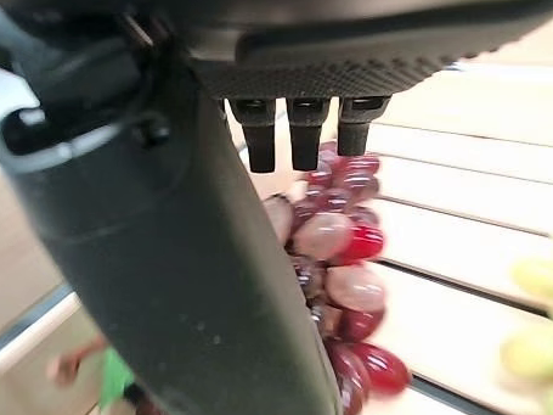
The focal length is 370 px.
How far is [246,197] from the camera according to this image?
6.9 centimetres

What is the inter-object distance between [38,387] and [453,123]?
0.356m

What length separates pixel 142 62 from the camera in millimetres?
53

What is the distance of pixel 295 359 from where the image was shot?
0.269 ft

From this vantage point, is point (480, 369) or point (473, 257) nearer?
point (480, 369)

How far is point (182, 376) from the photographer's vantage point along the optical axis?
72 millimetres

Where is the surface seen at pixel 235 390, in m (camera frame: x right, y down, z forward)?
(-0.009, 0.038, 0.078)

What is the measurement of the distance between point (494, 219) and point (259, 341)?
255 mm

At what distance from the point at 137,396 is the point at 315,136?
12.2cm

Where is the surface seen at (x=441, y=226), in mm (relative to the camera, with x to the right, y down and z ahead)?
(120, 14, 272)

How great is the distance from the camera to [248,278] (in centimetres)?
7.0

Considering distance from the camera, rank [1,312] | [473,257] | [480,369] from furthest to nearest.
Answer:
1. [473,257]
2. [480,369]
3. [1,312]

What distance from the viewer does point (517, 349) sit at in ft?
0.566

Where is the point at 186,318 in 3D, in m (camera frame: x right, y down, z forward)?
(-0.016, 0.020, 0.066)

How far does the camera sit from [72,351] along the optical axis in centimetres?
15.3

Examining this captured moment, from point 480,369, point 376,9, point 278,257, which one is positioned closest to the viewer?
point 376,9

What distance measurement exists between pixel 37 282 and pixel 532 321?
0.239 m

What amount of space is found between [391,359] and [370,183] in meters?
0.126

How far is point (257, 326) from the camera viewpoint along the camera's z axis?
73mm

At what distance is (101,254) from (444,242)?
0.816 ft

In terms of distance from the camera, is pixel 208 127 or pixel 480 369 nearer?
pixel 208 127

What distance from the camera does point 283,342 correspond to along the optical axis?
78mm

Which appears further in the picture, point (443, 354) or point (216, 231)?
point (443, 354)
